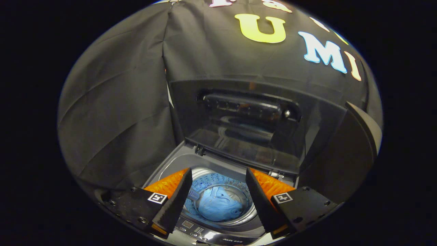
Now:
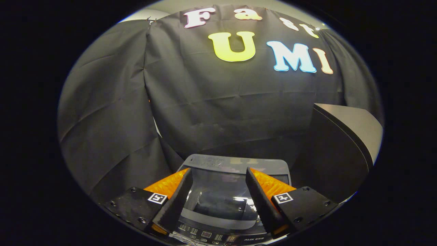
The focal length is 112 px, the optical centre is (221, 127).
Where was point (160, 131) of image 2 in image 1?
[172, 100]
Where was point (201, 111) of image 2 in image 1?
hidden
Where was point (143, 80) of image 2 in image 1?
[161, 51]
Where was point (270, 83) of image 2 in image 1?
[297, 70]
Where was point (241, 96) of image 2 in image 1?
[264, 77]
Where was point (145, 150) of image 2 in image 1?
[154, 120]
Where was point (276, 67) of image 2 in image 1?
[306, 56]
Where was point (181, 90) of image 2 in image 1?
[200, 62]
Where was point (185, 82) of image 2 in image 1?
[206, 55]
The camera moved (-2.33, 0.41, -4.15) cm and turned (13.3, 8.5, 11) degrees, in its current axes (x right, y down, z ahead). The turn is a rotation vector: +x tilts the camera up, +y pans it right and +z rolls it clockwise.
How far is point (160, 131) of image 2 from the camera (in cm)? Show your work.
Match in image 1: (172, 100)
Lens distortion: too large to triangulate
Estimated depth ≈ 71.9 cm
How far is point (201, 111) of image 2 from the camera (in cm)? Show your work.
Match in image 1: hidden, so can't triangulate
Estimated depth ≈ 74.5 cm
